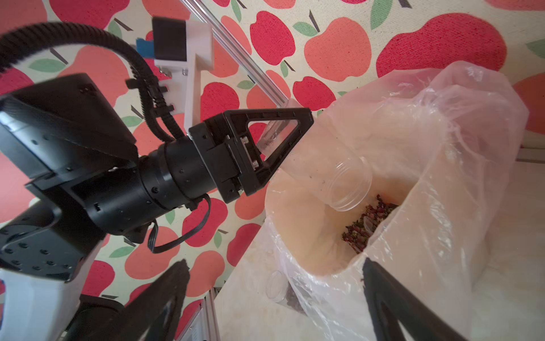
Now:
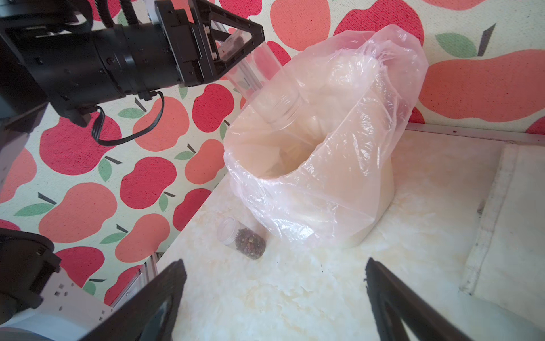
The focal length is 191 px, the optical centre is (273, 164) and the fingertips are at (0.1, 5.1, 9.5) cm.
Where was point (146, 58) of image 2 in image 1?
[187, 178]
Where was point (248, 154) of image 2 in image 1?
[290, 222]
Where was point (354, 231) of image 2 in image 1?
out of view
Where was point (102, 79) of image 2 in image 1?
[149, 206]
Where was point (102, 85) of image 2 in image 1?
[150, 211]
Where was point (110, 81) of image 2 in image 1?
[157, 206]
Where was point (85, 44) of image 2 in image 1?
[133, 177]
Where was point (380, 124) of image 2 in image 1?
[460, 212]
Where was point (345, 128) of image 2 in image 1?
[406, 217]
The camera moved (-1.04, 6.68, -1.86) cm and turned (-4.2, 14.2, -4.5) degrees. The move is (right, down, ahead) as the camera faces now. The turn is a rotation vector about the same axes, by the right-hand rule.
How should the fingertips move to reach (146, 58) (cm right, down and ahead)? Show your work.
Same point in image 1: (187, 178)
Lens distortion: small, but non-square pixels can throw off triangulation
Estimated depth ≈ 15.7 cm
Right of the camera ≈ -10.5 cm
Down from the camera ≈ -8.1 cm
Offset = (right, down, depth) - fingertips = (-10.5, -8.1, 15.7) - (0.1, 5.1, 9.5) = (-10.6, -13.2, 6.2) cm
Between the fingers? no
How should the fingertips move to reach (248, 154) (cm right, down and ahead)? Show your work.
Same point in image 1: (290, 222)
Lens distortion: small, but non-square pixels can throw off triangulation
Estimated depth ≈ 27.0 cm
Right of the camera = (x - centre x) × depth / focal length = (248 - 273) × 27.0 / 191 = -3.5 cm
Down from the camera = (y - centre y) × depth / focal length = (154 - 164) × 27.0 / 191 = -1.4 cm
Offset = (right, down, depth) - fingertips = (-3.5, -1.4, 27.0) - (0.1, 5.1, 9.5) = (-3.6, -6.5, 17.5) cm
Between the fingers? no
